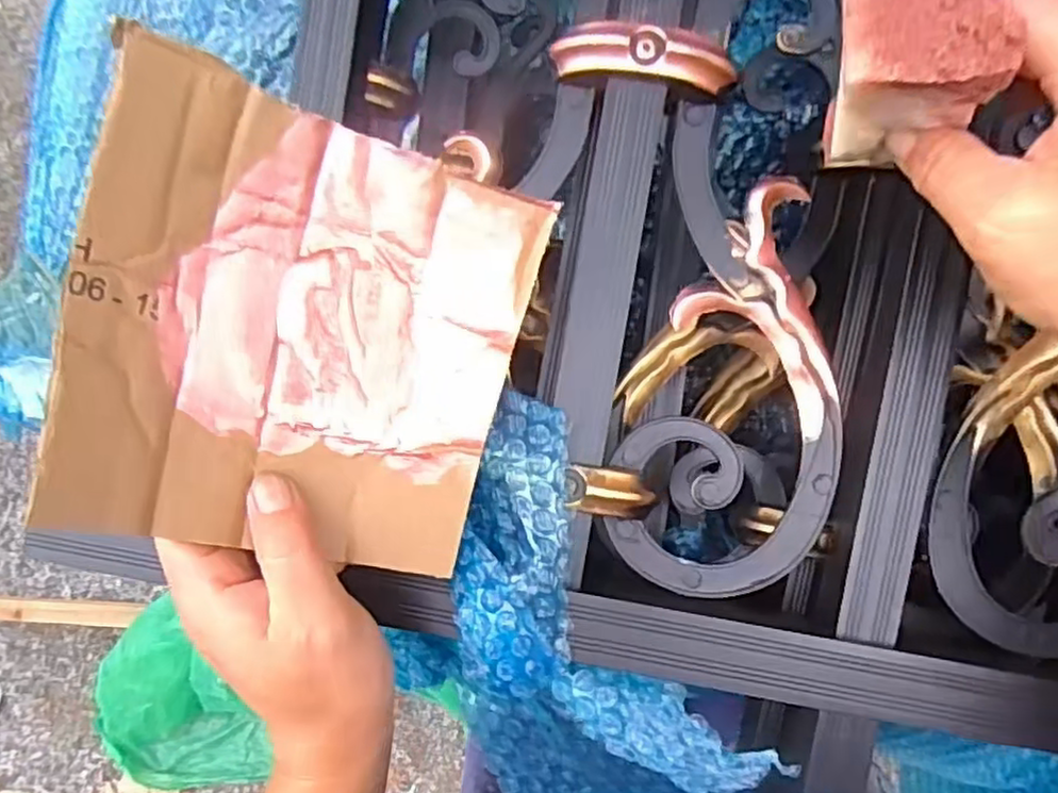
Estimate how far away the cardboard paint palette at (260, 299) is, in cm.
26.4
